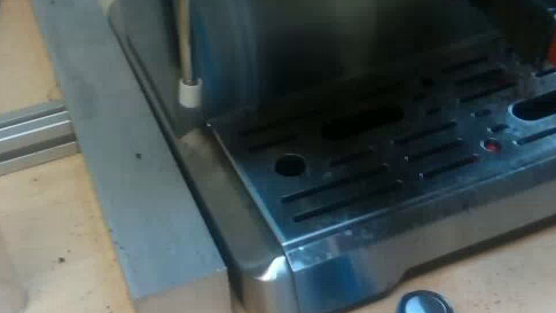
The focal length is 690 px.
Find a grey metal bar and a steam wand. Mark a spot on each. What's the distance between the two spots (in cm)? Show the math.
Grey metal bar: pixel (122, 151), depth ~ 42.5 cm
Steam wand: pixel (187, 37), depth ~ 38.0 cm
Gap in the image plane ~ 7.2 cm
Depth gap = 42.5 - 38.0 = 4.5 cm
Distance = sqrt(gap in the image plane**2 + depth gap**2) = sqrt(7.2**2 + 4.5**2) = 8.5 cm
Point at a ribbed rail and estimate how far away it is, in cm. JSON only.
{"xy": [13, 134], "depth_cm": 47.9}
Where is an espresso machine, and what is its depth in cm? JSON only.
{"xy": [345, 14], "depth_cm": 42.0}
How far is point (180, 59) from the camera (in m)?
0.40
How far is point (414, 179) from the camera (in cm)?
38.8
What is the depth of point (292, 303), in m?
0.36
